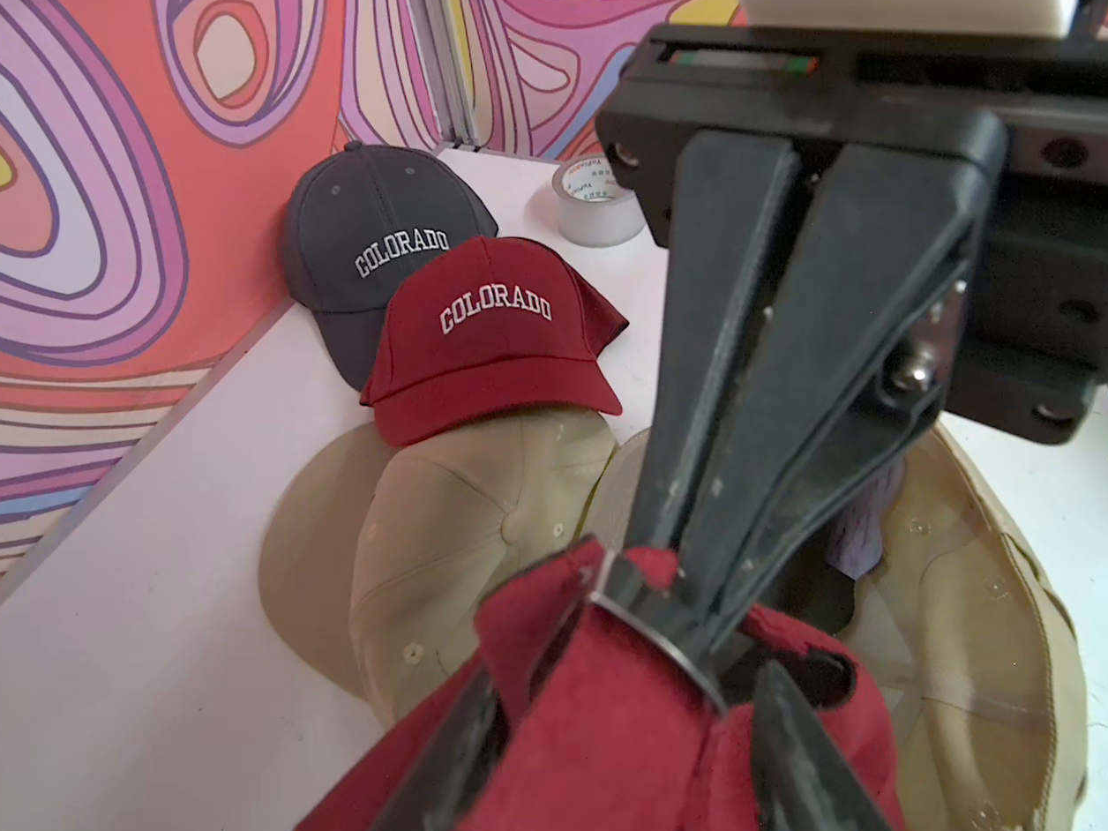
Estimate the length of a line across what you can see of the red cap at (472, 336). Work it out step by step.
Real size ≈ 19.3 cm
Edges: (378, 351), (620, 314)
Size in the image = sqrt((620 - 378)^2 + (351 - 314)^2) = 245 px
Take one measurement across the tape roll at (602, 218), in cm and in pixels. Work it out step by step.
Real size ≈ 9.9 cm
Edges: (585, 158), (607, 246)
Size in the image = sqrt((607 - 585)^2 + (246 - 158)^2) = 91 px
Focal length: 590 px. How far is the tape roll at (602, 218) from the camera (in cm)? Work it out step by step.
Depth = focal length * real size / size in the image = 590 * 9.9 / 91 = 64.2 cm
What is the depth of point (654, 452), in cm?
9.6
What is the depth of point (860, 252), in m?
0.09
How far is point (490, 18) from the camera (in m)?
0.71
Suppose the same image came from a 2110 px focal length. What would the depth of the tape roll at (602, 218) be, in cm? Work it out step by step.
Depth = focal length * real size / size in the image = 2110 * 9.9 / 91 = 229.5 cm
